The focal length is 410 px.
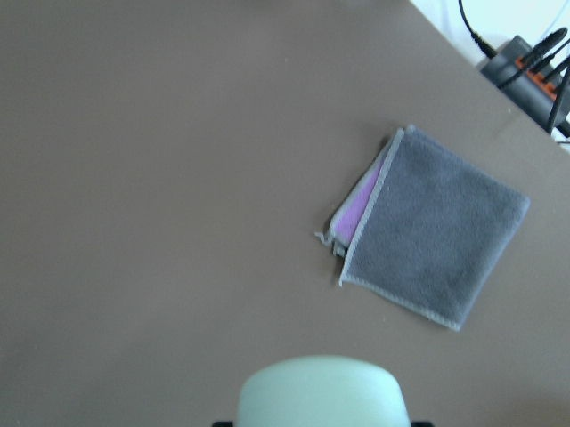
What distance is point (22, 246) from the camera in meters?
0.36

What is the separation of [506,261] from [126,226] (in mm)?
321

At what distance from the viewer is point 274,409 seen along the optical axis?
0.12m

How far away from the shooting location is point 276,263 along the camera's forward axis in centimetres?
34.9

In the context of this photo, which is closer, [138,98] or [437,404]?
[437,404]

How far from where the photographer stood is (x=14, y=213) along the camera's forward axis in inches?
14.26

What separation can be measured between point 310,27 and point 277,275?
0.22 m

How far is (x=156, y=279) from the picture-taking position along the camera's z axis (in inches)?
13.89

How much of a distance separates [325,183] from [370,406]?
24.9 centimetres

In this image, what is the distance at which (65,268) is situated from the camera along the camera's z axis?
35.7 cm

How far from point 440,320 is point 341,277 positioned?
8.4 cm

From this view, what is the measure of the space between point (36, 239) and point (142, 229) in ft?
0.31

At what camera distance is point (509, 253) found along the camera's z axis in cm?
33.9

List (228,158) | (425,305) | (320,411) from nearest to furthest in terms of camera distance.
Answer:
(320,411)
(425,305)
(228,158)

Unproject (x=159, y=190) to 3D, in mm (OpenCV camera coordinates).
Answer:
(-109, -19, 357)

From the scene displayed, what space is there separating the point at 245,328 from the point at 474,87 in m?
0.28

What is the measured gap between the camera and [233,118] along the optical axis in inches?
14.06

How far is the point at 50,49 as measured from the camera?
369 millimetres

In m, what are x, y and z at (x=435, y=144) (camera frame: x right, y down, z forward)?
(0.123, -0.055, 0.337)

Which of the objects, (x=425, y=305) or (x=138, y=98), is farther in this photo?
(x=138, y=98)

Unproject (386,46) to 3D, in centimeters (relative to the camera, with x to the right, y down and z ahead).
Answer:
(8.6, -14.2, 35.3)

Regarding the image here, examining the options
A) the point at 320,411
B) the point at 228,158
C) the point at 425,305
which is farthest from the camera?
the point at 228,158
